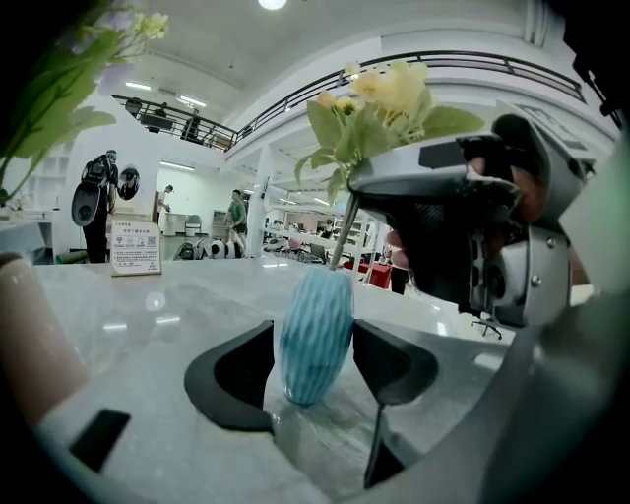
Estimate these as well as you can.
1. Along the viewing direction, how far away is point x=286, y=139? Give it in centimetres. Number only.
225.5
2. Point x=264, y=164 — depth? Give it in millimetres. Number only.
2524
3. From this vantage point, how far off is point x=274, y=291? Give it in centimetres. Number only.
31.7
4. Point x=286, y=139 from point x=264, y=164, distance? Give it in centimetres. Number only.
63.6
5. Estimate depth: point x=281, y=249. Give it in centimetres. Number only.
230.6
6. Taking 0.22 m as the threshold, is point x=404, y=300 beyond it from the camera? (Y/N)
Y
